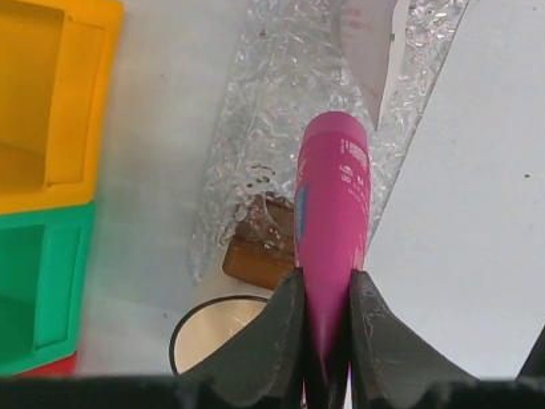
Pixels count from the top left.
Measure the straight-line distance from the spot at pixel column 20, row 16 to the spot at pixel column 16, row 404. In centimeters, please. Tell me briefly.
About 33.4 centimeters apart.
Measure the straight-line distance from the spot at pixel column 85, row 121 to the spot at pixel column 347, row 243. In centimeters, please. Tell me briefly.
About 21.1 centimeters apart.
Measure the straight-line distance from the spot at pixel column 93, row 173 to the spot at pixel column 210, row 179. In centimeters, please. Tell me briefly.
About 7.0 centimeters apart.
how much further back is the spot at pixel column 85, row 121 compared to the spot at pixel column 16, row 404
In centimeters, please. Tell me briefly.
26.9 centimeters.
So how far away from us is the spot at pixel column 465, row 165 in this picture (centimeters)? Tell me briefly.
The camera is 32.3 centimeters from the spot at pixel column 465, row 165.
Between the spot at pixel column 20, row 16 and the spot at pixel column 347, row 243, which is further from where the shot was taken? Tell me briefly.
The spot at pixel column 20, row 16, it's more distant.
